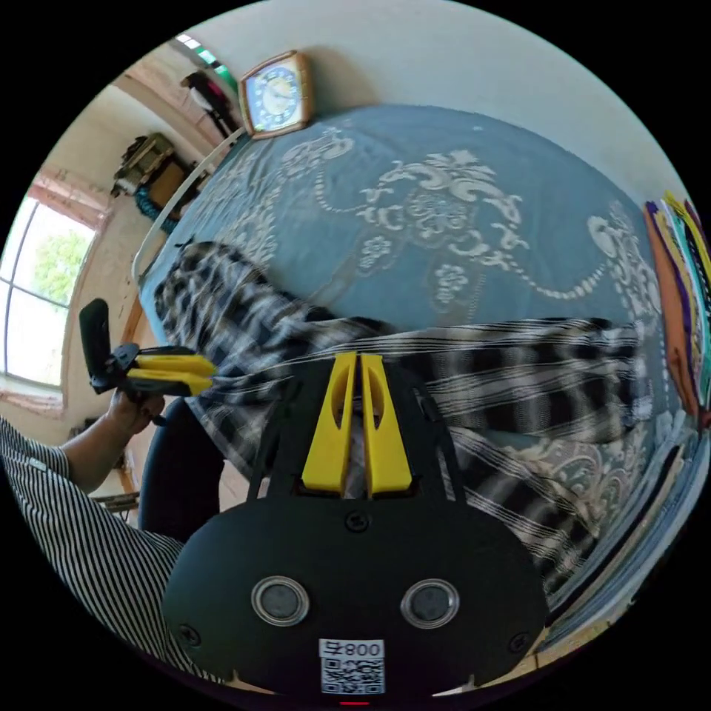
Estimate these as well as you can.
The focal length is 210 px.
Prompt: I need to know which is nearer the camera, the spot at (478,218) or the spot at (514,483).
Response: The spot at (514,483)

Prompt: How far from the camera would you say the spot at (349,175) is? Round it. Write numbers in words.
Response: Thirty-five centimetres

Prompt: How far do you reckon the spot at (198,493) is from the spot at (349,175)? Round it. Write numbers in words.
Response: Seventy-six centimetres

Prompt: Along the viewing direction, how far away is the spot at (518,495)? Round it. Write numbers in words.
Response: Eighteen centimetres

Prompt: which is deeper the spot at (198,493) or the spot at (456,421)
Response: The spot at (198,493)

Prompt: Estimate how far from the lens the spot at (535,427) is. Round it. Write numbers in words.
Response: Twenty centimetres

